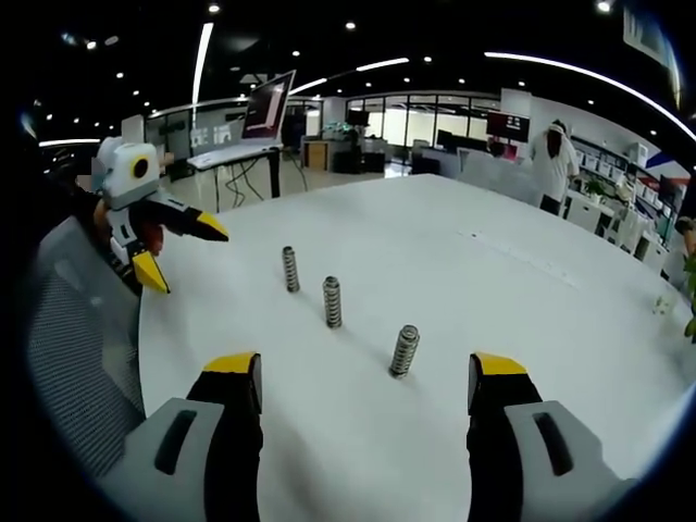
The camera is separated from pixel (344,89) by 5.1 m.
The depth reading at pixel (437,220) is 0.5 m.
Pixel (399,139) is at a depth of 5.3 m.
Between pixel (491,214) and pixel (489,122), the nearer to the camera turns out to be pixel (491,214).
